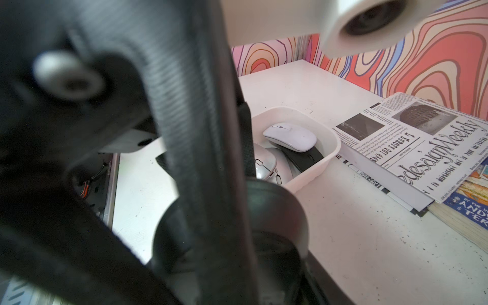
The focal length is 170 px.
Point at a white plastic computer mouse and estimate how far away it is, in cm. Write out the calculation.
Location: (288, 135)
Endpoints: (269, 127), (314, 145)
Apparent size = √((314 − 269)² + (145 − 127)²) = 48 px
Actual size ≈ 9.7 cm
Depth = focal length × actual size / apparent size = 170 × 9.7 / 48 = 34.4 cm
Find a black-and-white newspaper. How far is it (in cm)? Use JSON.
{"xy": [422, 140], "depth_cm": 30.9}
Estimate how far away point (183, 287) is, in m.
0.064
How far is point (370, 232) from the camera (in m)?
0.251
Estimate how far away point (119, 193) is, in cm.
33.8
